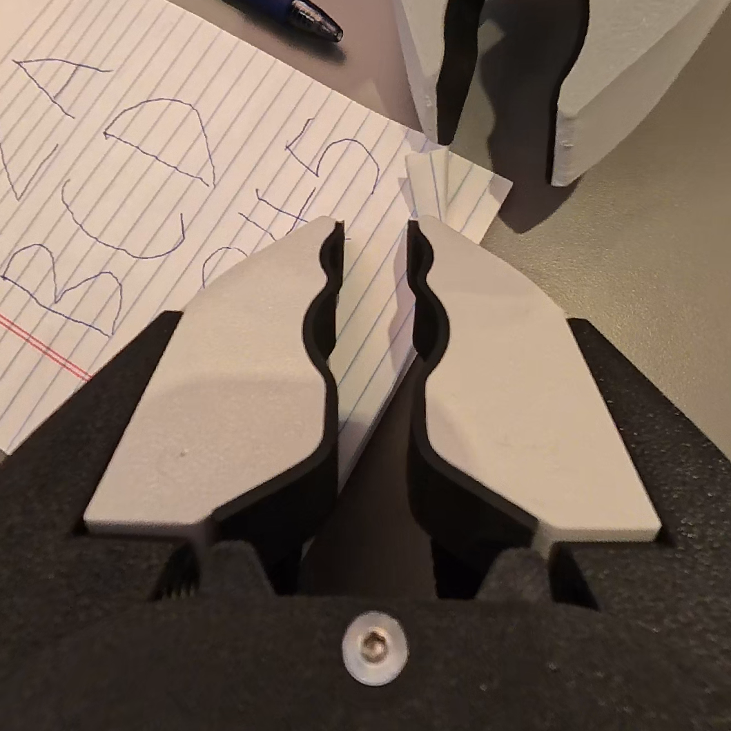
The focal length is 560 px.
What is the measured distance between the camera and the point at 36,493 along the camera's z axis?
0.233ft

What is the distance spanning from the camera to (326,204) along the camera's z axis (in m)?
0.149

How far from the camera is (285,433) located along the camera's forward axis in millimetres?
77

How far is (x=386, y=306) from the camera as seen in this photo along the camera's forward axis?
14.5cm

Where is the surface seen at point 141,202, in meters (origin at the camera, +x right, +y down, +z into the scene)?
(-0.064, -0.048, 0.154)

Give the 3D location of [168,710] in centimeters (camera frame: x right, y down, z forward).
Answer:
(-1.6, 2.7, 5.2)

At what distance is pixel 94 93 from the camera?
158 millimetres

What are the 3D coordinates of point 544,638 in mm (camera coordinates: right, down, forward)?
(16, 23, 56)

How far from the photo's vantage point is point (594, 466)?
2.89 inches

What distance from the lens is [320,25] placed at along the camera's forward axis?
148 mm

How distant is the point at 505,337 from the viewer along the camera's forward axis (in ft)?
0.300

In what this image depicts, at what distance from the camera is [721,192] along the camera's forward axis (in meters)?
0.141
